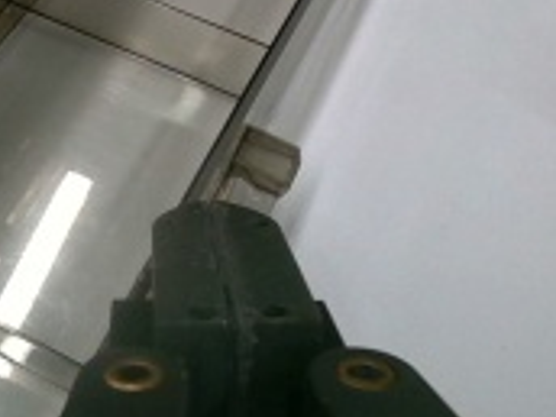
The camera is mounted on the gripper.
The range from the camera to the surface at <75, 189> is 13.7 centimeters.
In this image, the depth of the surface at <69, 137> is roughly 14.3 centimeters.
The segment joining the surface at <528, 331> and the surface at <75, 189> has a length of 9.0 centimeters.
